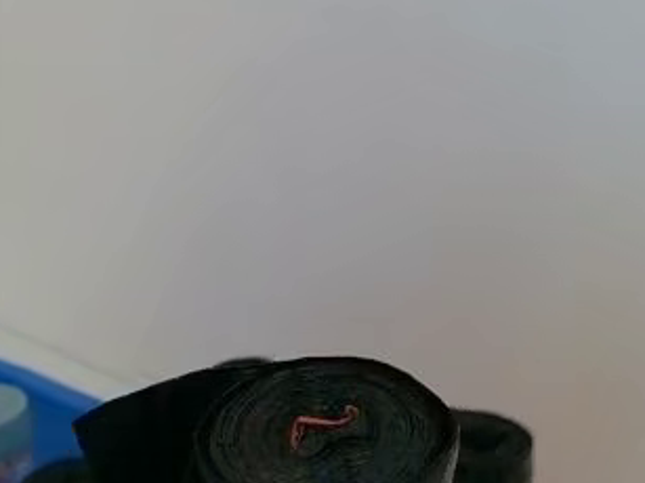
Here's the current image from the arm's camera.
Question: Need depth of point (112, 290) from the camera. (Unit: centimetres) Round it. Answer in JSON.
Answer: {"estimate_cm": 62}

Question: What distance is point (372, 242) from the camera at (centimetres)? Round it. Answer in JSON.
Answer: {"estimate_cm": 47}

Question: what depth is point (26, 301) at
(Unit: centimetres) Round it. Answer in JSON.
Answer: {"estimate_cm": 70}

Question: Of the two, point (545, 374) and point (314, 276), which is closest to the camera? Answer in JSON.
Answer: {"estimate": "point (545, 374)"}

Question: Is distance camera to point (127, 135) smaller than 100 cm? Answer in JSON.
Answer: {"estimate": true}

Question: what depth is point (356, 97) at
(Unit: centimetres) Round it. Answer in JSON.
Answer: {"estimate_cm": 45}

